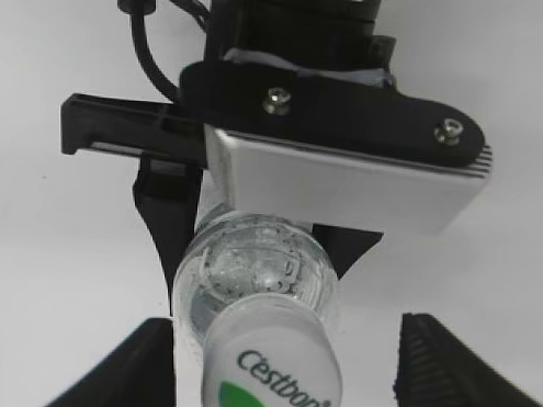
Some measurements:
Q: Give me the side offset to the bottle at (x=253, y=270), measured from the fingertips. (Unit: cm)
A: 1.1 centimeters left
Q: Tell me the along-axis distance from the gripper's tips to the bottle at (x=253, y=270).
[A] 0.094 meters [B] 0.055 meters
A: [B]
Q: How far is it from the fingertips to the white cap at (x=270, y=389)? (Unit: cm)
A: 1.0 centimeters
